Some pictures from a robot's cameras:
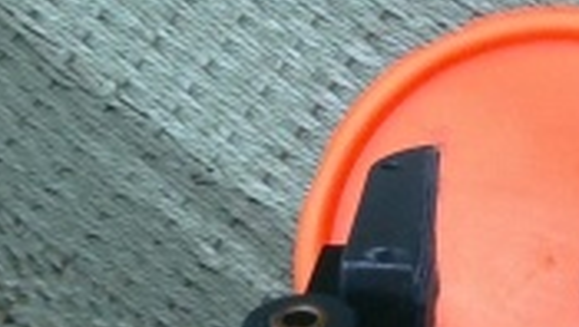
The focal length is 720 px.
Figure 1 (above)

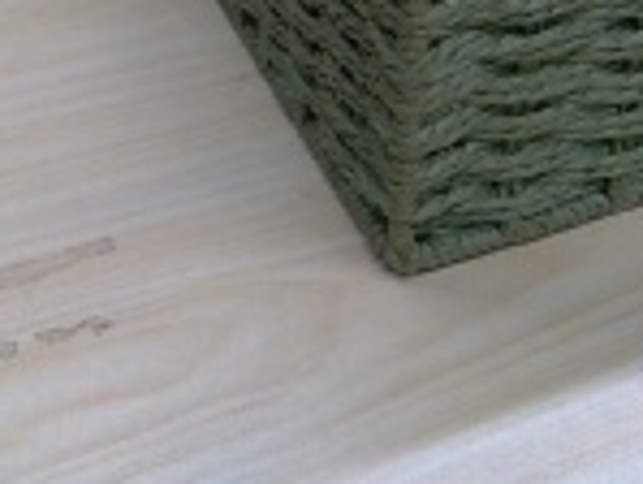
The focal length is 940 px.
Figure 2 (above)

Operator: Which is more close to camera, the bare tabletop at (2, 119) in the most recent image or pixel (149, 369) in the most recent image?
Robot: Pixel (149, 369) in the most recent image is nearer.
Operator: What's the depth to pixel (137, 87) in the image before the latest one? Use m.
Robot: Somewhere near 0.29 m.
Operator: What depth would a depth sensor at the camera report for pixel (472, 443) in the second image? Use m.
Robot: Maybe 0.21 m.
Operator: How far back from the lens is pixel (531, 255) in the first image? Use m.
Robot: 0.21 m or so.
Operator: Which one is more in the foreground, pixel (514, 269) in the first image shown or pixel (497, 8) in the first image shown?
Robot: Pixel (514, 269) in the first image shown is closer to the camera.
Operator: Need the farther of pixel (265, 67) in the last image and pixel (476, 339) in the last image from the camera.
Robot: Pixel (265, 67) in the last image lies farther out.
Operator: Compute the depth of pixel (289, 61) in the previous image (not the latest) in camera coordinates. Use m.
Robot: About 0.26 m from the camera.
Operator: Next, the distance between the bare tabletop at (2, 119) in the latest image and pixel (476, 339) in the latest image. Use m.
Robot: Close to 0.16 m.
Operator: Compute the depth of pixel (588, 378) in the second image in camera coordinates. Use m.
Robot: About 0.22 m.
